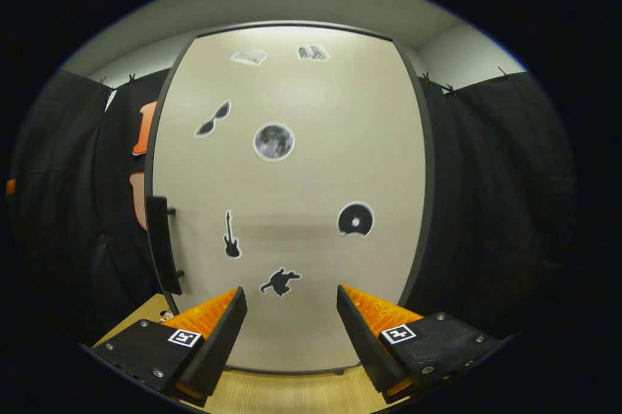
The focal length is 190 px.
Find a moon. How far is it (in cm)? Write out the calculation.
Position in the image: (274, 142)
Edge pixels: (253, 146), (295, 138)
Size in the image = √((295 - 253)² + (146 - 138)²) = 43 px
Actual size ≈ 5.1 cm
Depth = focal length · actual size / size in the image = 190 · 5.1 / 43 = 22.5 cm
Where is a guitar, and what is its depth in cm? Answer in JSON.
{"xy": [230, 237], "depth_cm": 23.1}
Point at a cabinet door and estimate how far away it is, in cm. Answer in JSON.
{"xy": [293, 197], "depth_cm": 22.5}
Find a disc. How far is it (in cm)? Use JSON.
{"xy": [355, 220], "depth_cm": 22.8}
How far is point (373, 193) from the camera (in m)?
0.224
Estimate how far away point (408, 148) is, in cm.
21.7
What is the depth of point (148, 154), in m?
0.225
